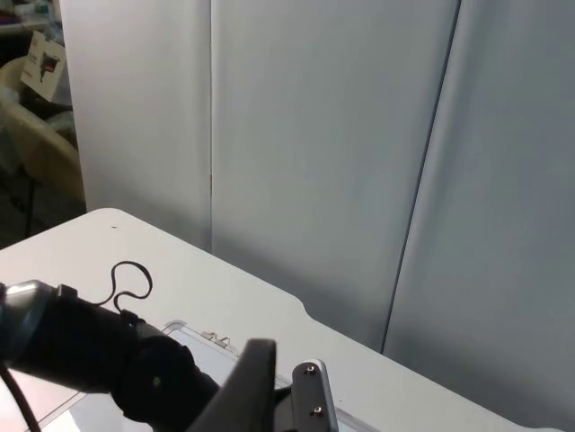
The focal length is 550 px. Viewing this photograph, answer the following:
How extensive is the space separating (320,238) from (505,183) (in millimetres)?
318

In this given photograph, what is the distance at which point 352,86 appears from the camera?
2.451 feet

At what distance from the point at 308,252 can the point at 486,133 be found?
0.370 m

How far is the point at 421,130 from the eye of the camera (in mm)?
709

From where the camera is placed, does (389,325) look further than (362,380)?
Yes

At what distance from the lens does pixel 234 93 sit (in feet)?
2.928

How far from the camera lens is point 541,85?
1.981ft

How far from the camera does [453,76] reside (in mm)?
659

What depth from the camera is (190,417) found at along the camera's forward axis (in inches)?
14.72

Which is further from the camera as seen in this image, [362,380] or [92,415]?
[362,380]

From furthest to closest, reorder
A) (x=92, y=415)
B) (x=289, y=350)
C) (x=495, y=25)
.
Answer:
1. (x=289, y=350)
2. (x=92, y=415)
3. (x=495, y=25)

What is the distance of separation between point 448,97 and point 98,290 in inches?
24.04

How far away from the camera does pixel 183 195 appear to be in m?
1.085

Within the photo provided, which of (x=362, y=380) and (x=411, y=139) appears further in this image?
(x=362, y=380)

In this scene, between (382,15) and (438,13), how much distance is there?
0.074 meters

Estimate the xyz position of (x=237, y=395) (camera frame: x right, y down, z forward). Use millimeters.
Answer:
(-8, 26, 89)

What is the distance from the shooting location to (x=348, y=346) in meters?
0.838

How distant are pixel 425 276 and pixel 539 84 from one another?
12.07 inches

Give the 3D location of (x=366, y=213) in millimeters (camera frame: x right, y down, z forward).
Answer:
(119, -27, 819)

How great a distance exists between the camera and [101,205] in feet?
4.219

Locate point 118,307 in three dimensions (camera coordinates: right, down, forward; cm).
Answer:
(-26.1, 11.7, 85.5)

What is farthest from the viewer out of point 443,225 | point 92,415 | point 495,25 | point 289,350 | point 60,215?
point 60,215

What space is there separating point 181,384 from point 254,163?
1.969 ft
